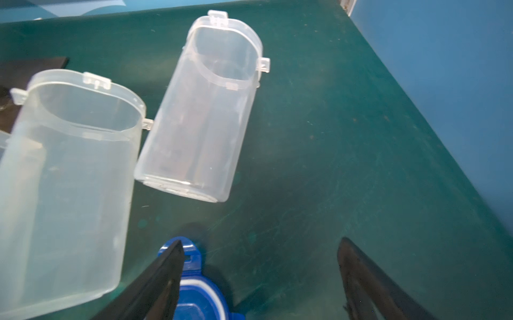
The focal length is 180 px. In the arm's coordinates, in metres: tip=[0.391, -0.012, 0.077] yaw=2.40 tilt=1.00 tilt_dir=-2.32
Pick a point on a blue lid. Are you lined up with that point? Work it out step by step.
Blue lid: at (202, 302)
Spot straight below the gripper: (256, 256)
Offset right in the image ≈ -0.040 m
Offset up in the image ≈ -0.029 m
Image right, in the arm's axes = (cos(yaw), sin(yaw)) = (cos(2.40), sin(2.40)) = (-0.737, 0.675)
Image up, in the arm's axes = (-sin(yaw), cos(yaw)) = (-0.675, -0.737)
Move = offset right × image right + offset up × image up = -0.040 × (-0.737, 0.675) + (-0.029) × (-0.675, -0.737) = (0.049, -0.006) m
New position = tip + move = (0.391, -0.012) + (0.049, -0.006) = (0.440, -0.018) m
Length of the move = √(0.049² + (-0.006)²) = 0.049 m
Lined up (within 0.02 m)? 0.049 ≥ 0.02, so no
